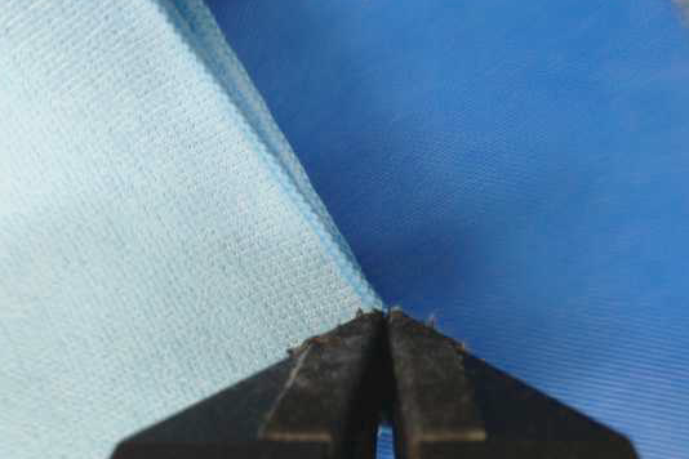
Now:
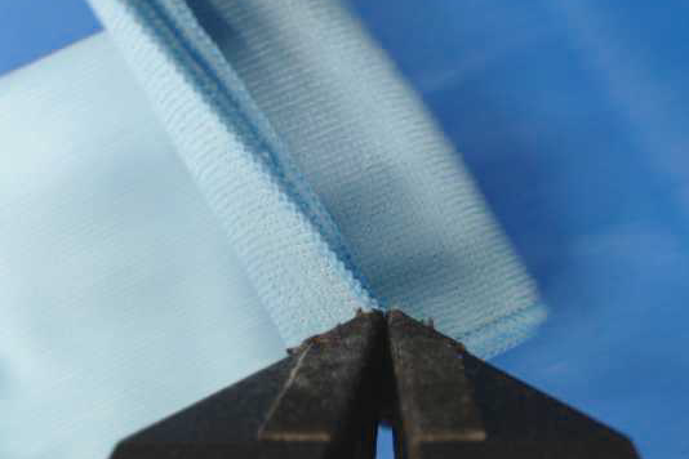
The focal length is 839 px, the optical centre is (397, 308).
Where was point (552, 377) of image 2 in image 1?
out of view
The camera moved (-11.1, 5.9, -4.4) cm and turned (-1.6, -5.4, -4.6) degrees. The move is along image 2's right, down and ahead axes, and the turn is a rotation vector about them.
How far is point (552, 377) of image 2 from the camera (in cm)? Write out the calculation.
Same point in image 1: out of view, so can't triangulate
Depth: about 23.4 cm
